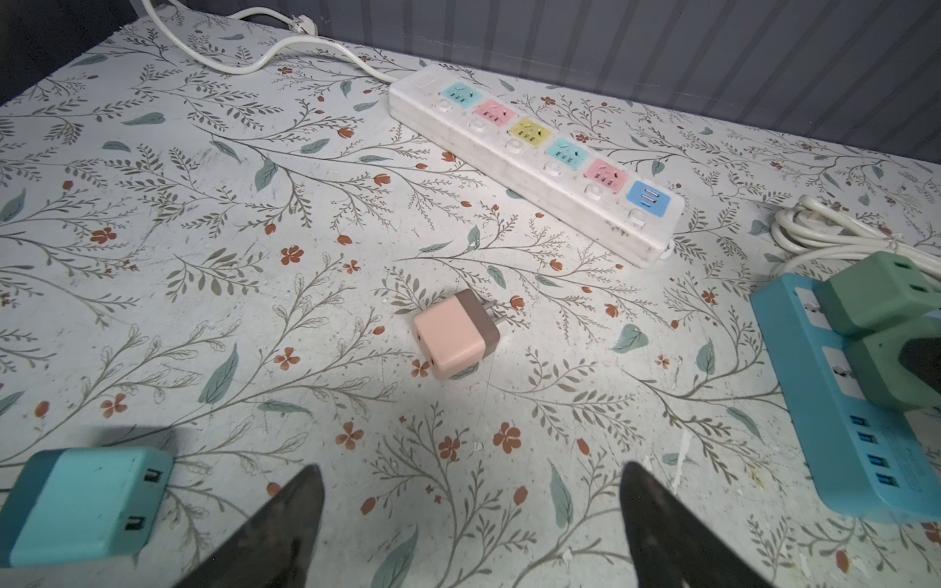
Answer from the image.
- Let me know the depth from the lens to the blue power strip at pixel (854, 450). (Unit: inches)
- Approximately 7.8 in
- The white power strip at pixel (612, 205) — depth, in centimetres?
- Approximately 28.5 cm
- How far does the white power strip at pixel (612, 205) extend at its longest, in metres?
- Approximately 0.296 m
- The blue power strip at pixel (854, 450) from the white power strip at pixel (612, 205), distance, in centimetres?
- Approximately 21.1 cm
